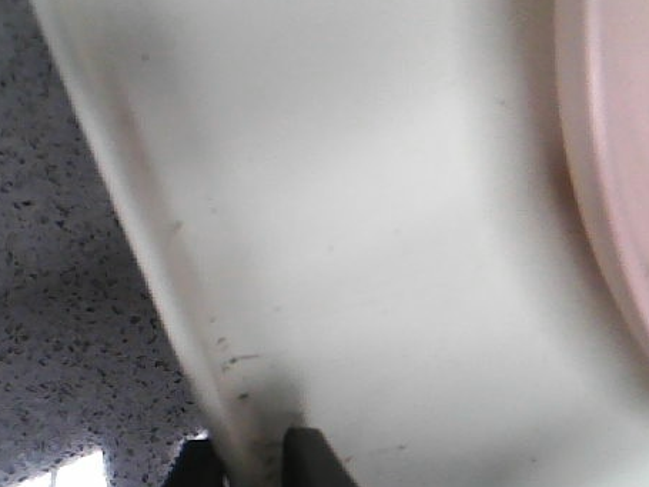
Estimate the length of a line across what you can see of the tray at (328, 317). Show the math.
Actual size: about 7.7 cm
Opposite edges: (186, 375), (575, 217)
Size in pixels = sqrt((575 - 186)^2 + (375 - 217)^2) = 420 px
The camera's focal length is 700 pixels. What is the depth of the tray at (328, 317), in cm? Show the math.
Distance = focal length * actual size / size in pixels = 700 * 7.7 / 420 = 12.8 cm
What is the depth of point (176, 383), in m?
0.202
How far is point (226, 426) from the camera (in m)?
0.126
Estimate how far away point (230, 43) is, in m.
0.114
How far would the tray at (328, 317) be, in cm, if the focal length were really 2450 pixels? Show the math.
Distance = focal length * actual size / size in pixels = 2450 * 7.7 / 420 = 44.9 cm
